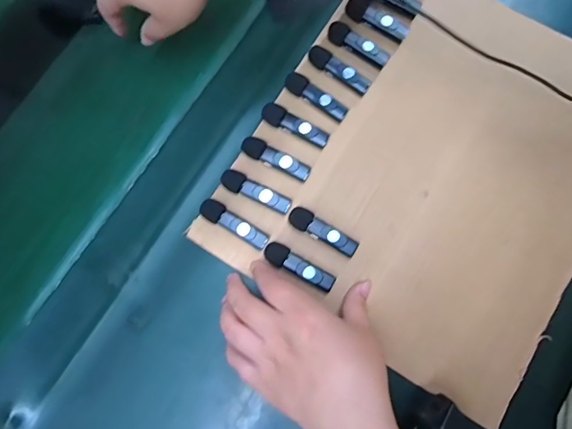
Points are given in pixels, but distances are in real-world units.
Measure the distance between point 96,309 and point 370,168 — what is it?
273mm

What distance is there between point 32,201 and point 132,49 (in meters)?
0.181

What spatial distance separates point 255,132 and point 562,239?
281mm

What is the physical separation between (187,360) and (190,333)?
2.2 centimetres

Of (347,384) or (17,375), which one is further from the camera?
(17,375)

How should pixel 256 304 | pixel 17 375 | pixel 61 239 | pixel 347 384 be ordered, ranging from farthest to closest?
pixel 61 239 → pixel 17 375 → pixel 256 304 → pixel 347 384

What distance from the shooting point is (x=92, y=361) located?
36.5 centimetres

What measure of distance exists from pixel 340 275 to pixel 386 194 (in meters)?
0.084

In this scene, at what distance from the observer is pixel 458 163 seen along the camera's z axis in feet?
1.256

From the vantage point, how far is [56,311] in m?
0.379

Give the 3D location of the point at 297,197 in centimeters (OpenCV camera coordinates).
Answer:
(1.1, -1.5, 37.7)

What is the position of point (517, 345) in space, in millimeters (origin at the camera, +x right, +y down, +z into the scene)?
(188, 106, 347)

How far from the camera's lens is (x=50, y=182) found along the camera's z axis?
1.358 ft

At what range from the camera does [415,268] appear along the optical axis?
14.59 inches

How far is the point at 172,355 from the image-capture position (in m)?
0.364

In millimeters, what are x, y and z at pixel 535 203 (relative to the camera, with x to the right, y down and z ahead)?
(218, -9, 373)

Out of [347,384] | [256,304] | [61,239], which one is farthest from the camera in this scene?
[61,239]

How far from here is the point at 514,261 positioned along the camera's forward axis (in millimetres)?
364

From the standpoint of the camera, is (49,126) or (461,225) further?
(49,126)

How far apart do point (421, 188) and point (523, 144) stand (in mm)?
97

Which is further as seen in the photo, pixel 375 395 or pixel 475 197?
pixel 475 197

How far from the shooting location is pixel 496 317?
0.355 metres

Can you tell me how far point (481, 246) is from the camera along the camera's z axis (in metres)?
0.371
